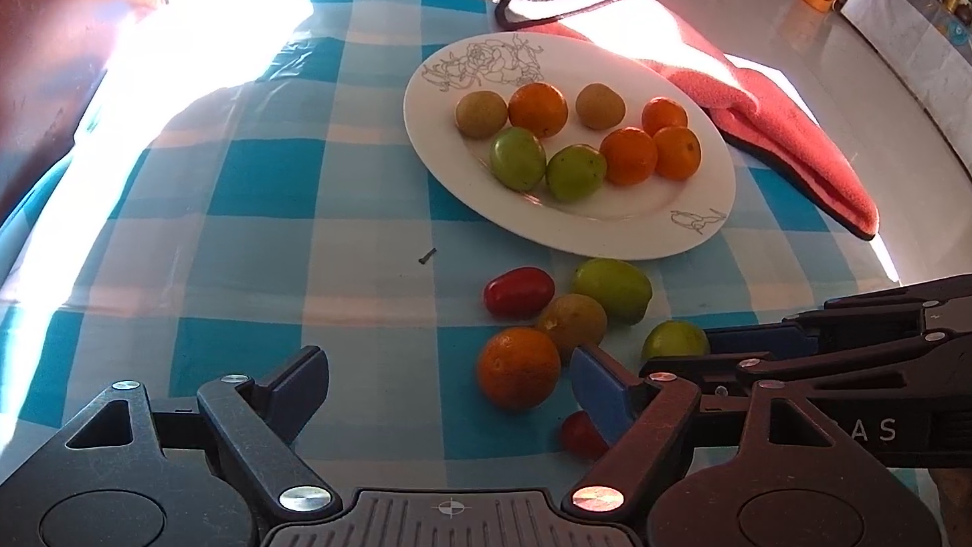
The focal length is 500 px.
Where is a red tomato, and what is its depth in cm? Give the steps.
Pixel: (518, 290)
Edge pixels: (488, 311), (552, 278)
Size in the image = sqrt((552 - 488)**2 + (311 - 278)**2) = 72 px
Real size ~ 3.2 cm
Depth = focal length * real size / size in the image = 500 * 3.2 / 72 = 22.2 cm
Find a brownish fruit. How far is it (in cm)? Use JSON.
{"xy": [572, 321], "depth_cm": 19.4}
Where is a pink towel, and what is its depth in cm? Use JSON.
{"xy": [779, 111], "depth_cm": 30.2}
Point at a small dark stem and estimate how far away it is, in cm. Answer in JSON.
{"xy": [429, 255], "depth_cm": 23.3}
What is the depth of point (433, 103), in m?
0.28
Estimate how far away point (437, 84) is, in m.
0.30
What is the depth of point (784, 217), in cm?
28.7
